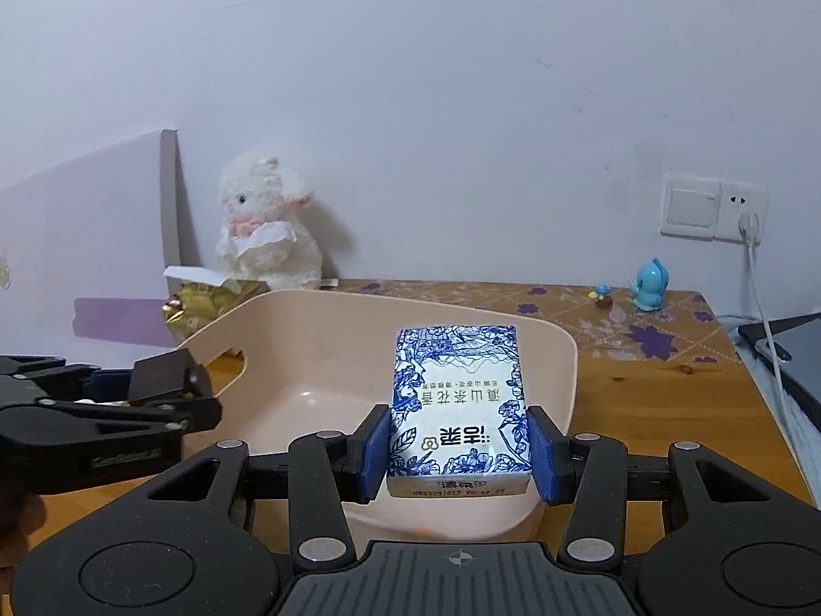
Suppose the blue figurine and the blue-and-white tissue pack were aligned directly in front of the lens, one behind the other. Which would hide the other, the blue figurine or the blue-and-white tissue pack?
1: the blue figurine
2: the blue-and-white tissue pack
2
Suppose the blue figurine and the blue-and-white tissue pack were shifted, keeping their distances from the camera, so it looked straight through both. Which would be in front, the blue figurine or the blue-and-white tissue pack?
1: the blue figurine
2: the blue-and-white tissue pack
2
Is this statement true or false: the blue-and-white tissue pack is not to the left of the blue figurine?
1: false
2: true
1
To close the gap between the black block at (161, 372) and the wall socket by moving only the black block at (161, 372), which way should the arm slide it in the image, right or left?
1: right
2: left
1
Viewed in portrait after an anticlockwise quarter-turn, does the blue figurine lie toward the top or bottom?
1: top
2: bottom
1
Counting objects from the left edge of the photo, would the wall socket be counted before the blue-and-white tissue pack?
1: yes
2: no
2
